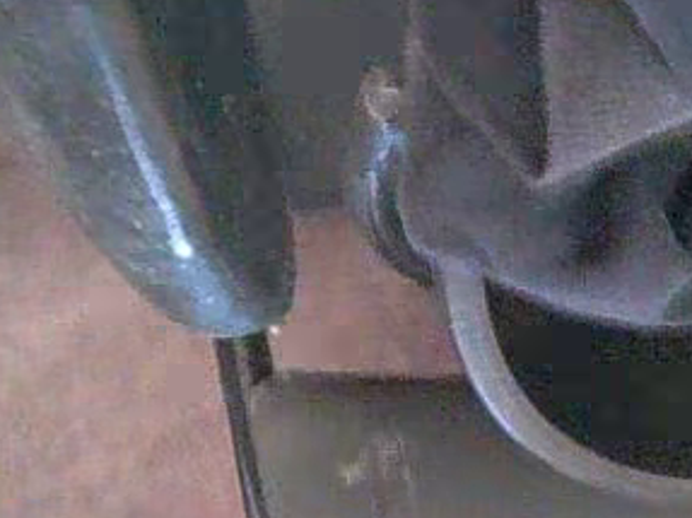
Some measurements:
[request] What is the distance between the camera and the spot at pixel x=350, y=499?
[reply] 13.3 inches
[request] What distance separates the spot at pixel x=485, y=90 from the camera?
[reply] 6.0 inches
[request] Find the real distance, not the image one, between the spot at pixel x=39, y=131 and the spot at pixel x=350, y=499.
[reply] 11.2 inches
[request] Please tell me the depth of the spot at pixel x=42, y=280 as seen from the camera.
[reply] 22.6 inches
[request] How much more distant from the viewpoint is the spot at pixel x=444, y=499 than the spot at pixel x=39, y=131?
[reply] 10.6 inches
